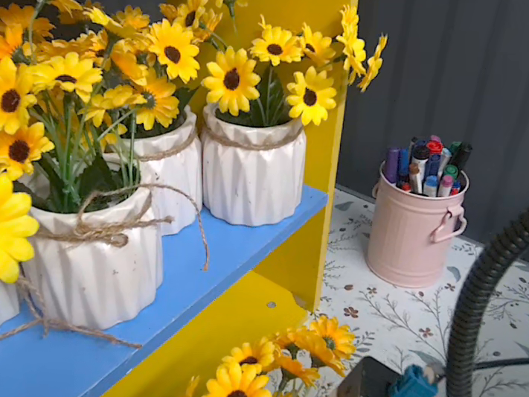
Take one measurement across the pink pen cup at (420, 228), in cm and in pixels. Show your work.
True span ~ 9.5 cm
Opposite edges: (372, 225), (461, 232)
Apparent span = sqrt((461 - 372)**2 + (232 - 225)**2) = 89 px
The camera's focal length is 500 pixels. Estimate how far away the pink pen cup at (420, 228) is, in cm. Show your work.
Distance = focal length * true span / apparent span = 500 * 9.5 / 89 = 53.4 cm
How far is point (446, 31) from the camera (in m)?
0.63
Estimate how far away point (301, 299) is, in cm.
54.8
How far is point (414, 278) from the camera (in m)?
0.57
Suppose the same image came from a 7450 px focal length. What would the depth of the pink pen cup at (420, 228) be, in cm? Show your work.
Distance = focal length * true span / apparent span = 7450 * 9.5 / 89 = 795.2 cm
